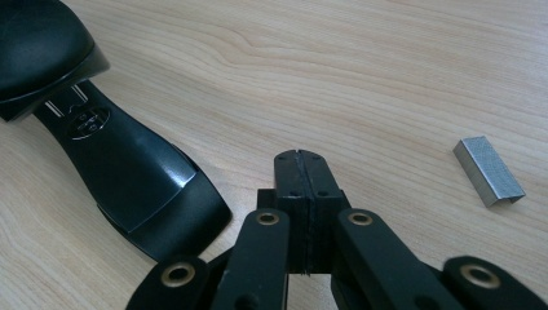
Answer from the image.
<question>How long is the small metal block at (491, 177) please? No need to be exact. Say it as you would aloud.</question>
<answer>thirty-four millimetres</answer>
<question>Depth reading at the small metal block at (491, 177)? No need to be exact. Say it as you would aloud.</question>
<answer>one hundred thirty-one millimetres</answer>
